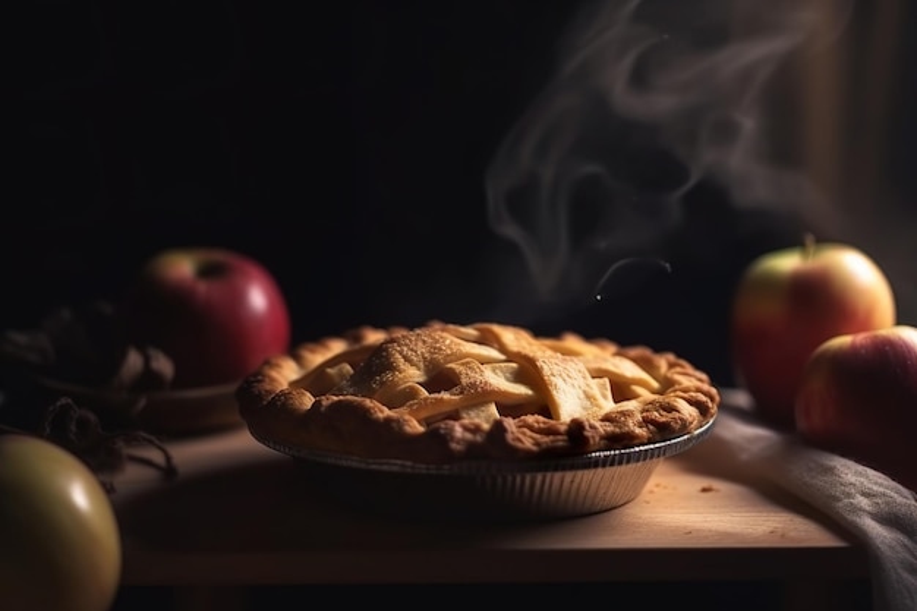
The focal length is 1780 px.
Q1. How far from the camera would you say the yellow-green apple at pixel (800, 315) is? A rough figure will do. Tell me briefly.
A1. 96 cm, roughly.

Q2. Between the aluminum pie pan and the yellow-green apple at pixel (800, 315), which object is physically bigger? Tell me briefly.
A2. It's the aluminum pie pan.

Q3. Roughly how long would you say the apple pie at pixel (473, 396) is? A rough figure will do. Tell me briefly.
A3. I'd say 22 cm.

